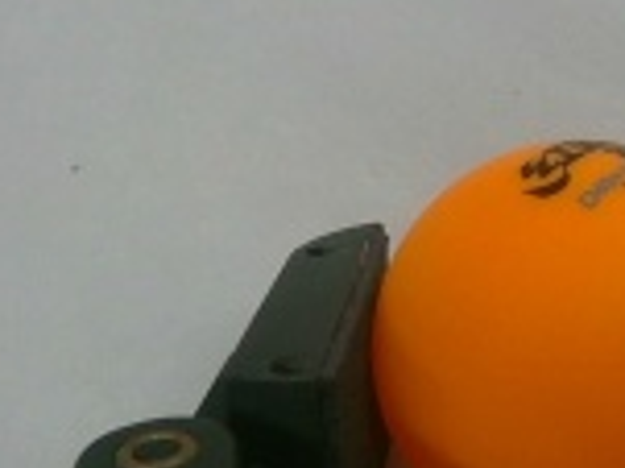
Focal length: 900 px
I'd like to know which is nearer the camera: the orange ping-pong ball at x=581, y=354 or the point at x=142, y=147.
The orange ping-pong ball at x=581, y=354.

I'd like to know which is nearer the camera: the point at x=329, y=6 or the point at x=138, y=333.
The point at x=138, y=333.

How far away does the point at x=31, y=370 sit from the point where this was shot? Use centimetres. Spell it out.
Twelve centimetres.

